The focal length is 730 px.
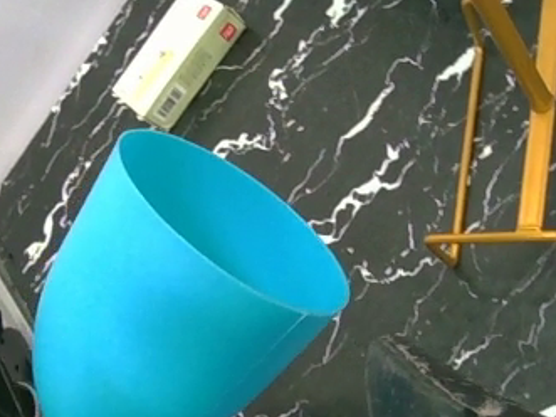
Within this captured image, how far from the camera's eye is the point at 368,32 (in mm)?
545

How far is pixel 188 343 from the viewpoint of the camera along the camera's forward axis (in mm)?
192

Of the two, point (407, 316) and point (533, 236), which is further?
point (407, 316)

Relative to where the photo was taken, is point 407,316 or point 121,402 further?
point 407,316

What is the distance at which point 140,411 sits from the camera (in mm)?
204

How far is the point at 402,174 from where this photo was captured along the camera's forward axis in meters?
0.48

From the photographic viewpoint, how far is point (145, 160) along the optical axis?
237 mm

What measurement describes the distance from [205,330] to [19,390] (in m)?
0.17

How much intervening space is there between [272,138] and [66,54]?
0.31 meters

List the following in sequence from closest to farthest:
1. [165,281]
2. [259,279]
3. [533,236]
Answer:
[165,281] < [259,279] < [533,236]

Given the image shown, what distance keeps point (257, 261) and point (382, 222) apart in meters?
0.23

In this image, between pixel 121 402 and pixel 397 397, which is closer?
pixel 397 397

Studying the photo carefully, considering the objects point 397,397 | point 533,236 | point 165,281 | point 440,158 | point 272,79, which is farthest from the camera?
point 272,79

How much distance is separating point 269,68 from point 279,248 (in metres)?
0.35

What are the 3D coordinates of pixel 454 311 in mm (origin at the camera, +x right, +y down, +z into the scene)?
(100, 60, 425)

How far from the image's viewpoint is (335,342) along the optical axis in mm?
459

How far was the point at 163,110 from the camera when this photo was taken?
0.61 m

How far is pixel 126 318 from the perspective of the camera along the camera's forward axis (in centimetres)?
19.4

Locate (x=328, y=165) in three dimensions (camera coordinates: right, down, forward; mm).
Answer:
(33, -29, 517)

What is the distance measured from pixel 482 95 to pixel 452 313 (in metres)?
0.14

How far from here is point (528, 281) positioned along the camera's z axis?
409 mm

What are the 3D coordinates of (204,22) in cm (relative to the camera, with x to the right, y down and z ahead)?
(-6.2, -15.0, 60.1)

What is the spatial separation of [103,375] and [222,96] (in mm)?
429
